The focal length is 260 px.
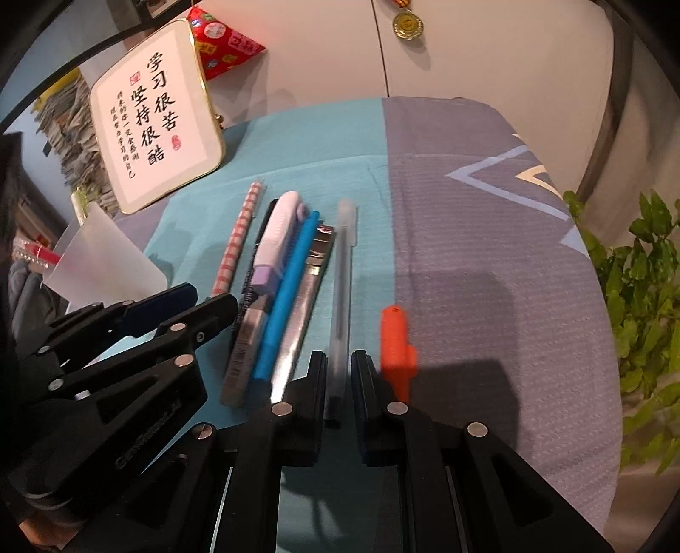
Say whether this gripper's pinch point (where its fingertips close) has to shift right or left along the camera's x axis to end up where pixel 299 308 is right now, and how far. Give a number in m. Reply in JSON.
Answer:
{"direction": "left", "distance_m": 0.023}

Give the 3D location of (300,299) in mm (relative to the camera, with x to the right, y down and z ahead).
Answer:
(-21, 5, 149)

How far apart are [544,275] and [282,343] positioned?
6.48 inches

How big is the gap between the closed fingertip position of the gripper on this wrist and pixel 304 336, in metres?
0.03

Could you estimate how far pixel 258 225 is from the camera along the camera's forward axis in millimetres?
198

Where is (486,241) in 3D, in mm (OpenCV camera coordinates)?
(97, -32, 149)

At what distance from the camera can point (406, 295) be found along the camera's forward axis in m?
0.14

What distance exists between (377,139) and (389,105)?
0.11 meters

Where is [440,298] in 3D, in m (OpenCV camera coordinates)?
(0.057, 0.005, 0.137)

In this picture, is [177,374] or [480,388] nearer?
[177,374]

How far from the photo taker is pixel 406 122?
24.5cm

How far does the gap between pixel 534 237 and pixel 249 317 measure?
0.631 feet

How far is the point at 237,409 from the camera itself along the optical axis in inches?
4.99

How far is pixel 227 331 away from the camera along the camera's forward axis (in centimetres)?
15.4

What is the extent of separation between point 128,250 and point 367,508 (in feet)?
0.72

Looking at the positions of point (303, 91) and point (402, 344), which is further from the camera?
point (303, 91)

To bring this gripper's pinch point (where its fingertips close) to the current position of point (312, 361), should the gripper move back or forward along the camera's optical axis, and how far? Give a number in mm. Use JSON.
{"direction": "back", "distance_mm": 20}

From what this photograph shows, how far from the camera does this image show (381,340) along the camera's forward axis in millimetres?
126

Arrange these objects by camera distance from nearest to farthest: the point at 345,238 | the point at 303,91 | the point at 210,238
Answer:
1. the point at 345,238
2. the point at 210,238
3. the point at 303,91

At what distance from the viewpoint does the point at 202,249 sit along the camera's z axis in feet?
0.66

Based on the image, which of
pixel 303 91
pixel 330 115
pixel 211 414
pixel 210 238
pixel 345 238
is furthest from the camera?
pixel 303 91

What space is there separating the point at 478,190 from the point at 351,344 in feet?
0.50

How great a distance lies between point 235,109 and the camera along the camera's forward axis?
0.50 meters

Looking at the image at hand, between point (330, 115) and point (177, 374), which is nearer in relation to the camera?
point (177, 374)

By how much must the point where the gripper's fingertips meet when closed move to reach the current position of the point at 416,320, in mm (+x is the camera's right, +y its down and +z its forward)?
(41, -21, 5)

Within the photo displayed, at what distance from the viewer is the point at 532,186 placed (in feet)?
0.54

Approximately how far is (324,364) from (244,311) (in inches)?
2.50
